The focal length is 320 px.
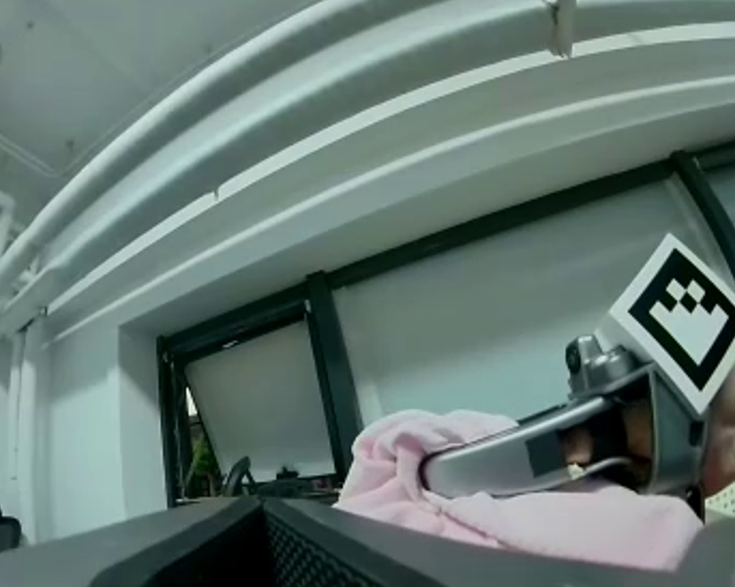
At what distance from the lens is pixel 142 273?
4.137 ft

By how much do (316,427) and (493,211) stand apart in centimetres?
117.1

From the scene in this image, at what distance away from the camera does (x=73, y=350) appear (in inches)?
49.90

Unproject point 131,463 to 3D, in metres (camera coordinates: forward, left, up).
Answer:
(1.003, 0.977, -0.730)

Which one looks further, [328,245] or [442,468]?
[328,245]

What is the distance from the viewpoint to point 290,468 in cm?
138.0

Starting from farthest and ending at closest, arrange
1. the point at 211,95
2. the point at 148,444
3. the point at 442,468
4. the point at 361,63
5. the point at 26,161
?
the point at 26,161 > the point at 148,444 > the point at 361,63 > the point at 211,95 > the point at 442,468

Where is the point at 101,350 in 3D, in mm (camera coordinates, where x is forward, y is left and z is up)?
(1200, 1277, -247)

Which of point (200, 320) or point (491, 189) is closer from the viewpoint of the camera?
point (491, 189)

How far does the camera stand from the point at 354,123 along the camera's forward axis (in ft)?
3.536

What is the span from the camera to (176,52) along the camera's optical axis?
151.2cm

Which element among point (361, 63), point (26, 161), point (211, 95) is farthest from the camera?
point (26, 161)

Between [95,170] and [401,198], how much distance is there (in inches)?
38.96

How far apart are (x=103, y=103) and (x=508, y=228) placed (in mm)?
2377

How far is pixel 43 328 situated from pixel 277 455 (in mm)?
1577

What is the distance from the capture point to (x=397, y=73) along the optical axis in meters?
0.887

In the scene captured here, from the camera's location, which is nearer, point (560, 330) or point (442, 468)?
point (442, 468)

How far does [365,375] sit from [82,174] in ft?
4.133

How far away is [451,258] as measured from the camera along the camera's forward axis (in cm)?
137.1

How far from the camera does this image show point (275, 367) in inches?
56.31

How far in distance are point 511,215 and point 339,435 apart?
42.00 inches

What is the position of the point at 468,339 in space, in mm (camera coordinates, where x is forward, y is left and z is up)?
(1253, -382, -165)

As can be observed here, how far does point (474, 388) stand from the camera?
1184mm
